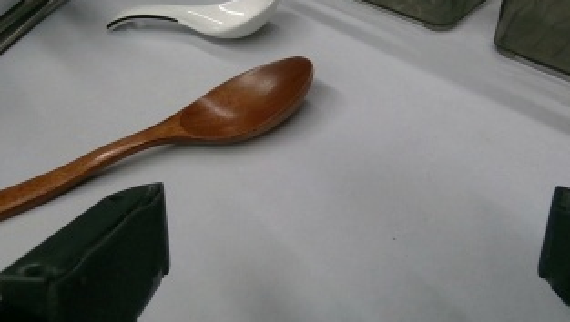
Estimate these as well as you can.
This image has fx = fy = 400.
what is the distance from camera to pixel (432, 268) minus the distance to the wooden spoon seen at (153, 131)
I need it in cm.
-5.6 cm
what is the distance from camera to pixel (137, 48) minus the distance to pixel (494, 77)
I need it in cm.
8.2 cm
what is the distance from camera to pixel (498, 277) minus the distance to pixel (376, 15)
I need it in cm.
-11.0 cm
